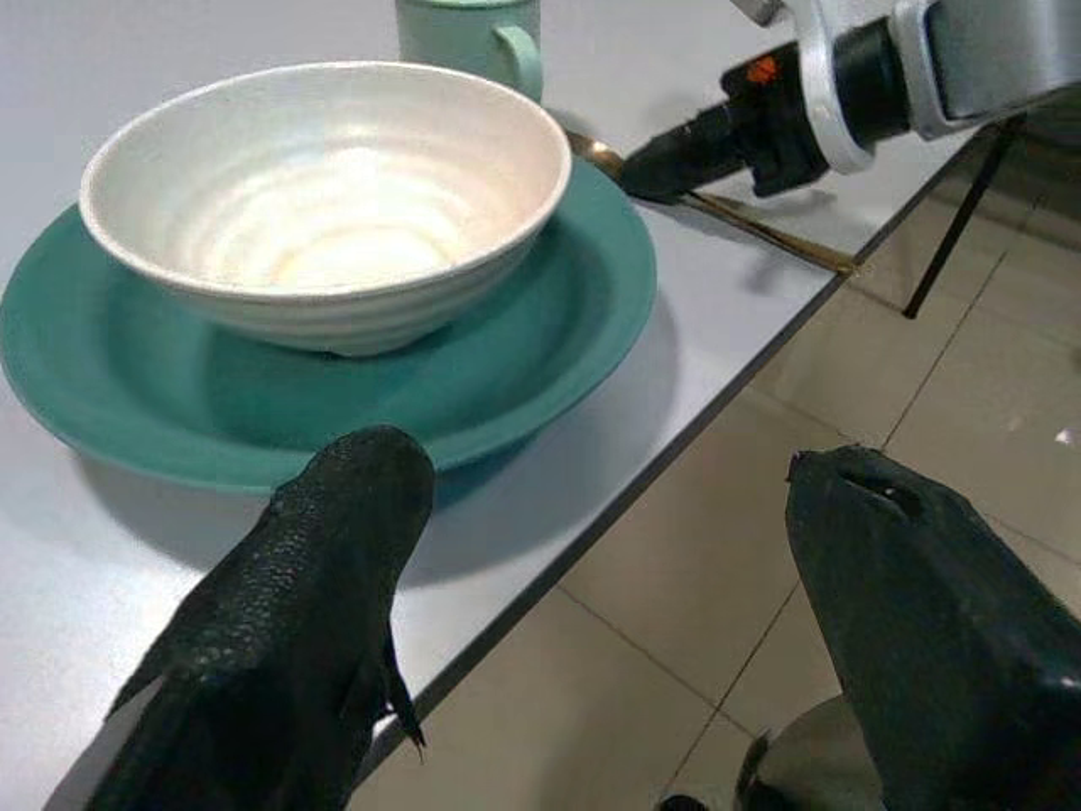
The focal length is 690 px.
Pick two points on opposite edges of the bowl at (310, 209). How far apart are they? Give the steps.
Physical size ≈ 13.4 cm
Edge pixels: (80, 209), (553, 209)
Apparent size = 553 - 80 = 473 px
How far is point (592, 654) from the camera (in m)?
0.87
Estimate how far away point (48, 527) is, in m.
0.20
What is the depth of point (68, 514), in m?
0.20
